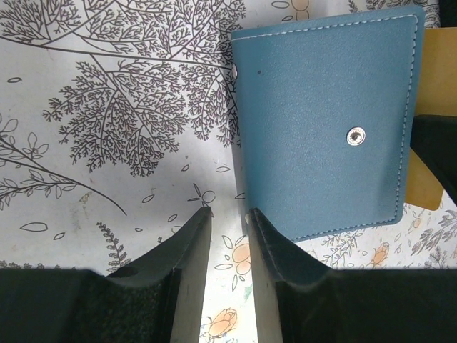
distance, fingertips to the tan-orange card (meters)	0.120
